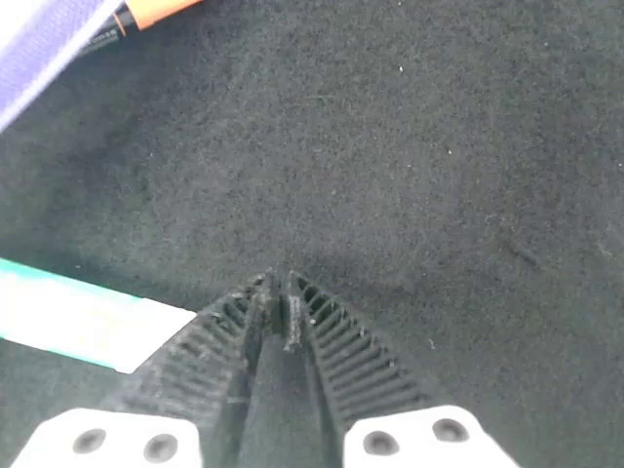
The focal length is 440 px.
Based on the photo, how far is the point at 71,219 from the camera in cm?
13.8

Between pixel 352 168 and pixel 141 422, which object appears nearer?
pixel 141 422

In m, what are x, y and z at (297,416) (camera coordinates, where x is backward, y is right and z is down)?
(-0.142, -0.003, 0.060)

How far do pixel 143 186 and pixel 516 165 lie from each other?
0.407ft

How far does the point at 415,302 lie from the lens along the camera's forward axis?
146 millimetres

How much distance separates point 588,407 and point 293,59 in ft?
0.503

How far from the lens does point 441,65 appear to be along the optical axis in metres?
0.151

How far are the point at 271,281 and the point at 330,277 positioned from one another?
0.080ft

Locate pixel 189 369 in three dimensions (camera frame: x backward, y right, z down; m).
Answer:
(-0.093, -0.024, 0.029)

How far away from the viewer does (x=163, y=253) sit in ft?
0.458

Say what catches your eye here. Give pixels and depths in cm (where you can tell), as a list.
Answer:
- orange pen (161, 10)
- teal-and-white strip (79, 318): 13.0 cm

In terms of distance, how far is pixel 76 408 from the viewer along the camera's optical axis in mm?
136

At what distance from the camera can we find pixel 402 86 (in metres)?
0.150

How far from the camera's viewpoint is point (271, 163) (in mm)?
144

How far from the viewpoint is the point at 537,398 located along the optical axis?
0.486ft

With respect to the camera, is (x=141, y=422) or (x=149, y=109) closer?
(x=141, y=422)
